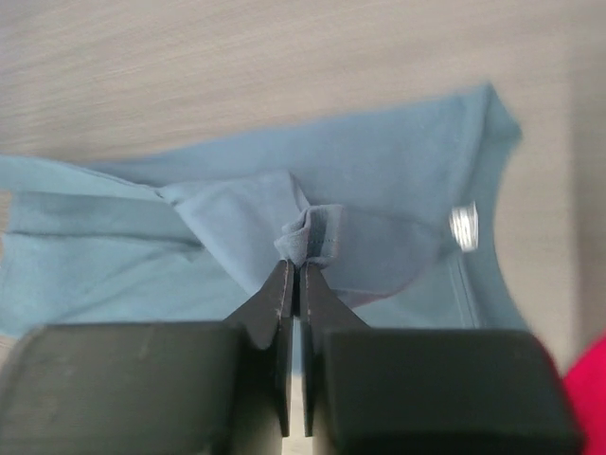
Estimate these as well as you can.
Q: Which is the more faraway one, the spot at pixel x=519, y=141 or the shirt seen at x=379, y=180?
A: The shirt seen at x=379, y=180.
Q: Which is the more faraway one, the spot at pixel x=362, y=130 or the spot at pixel x=167, y=196?
A: The spot at pixel x=167, y=196.
Q: Which is the more faraway one, the white neck label seen at x=463, y=227 or the spot at pixel x=251, y=371?
A: The white neck label seen at x=463, y=227.
Q: Which is the more faraway one, the spot at pixel x=563, y=133 or the spot at pixel x=204, y=317?
A: The spot at pixel x=204, y=317.
Q: What's the as-the-crow-flies distance from the white neck label seen at x=463, y=227 to the shirt seen at x=379, y=180?
A: 7.6 cm.
Q: Give the depth of the spot at pixel x=591, y=215 relative to the camera.
A: 24.3 cm.
